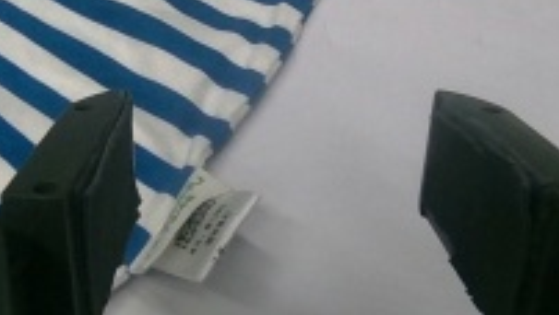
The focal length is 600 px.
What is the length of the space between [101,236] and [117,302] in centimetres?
7.0

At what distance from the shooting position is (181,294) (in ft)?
0.473

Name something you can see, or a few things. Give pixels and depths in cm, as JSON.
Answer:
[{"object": "white label", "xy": [200, 227], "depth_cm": 13.8}]

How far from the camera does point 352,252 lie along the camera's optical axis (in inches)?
5.78

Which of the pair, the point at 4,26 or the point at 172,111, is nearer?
the point at 172,111

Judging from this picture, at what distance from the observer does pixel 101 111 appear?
9.4 cm

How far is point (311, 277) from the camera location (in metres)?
0.144

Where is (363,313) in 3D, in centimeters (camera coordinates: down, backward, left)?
(3.5, -13.9, -1.8)

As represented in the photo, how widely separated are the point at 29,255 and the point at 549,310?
0.211 feet

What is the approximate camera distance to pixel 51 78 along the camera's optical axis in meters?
0.179

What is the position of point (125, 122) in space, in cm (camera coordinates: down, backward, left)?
(-0.6, -9.6, 2.5)

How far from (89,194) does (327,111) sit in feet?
0.341

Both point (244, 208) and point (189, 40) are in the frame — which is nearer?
point (244, 208)

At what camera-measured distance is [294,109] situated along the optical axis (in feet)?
0.559

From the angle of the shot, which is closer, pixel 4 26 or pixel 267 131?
pixel 267 131

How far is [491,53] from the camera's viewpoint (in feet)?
0.575

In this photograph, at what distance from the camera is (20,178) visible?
73mm

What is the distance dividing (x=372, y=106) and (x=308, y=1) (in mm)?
44
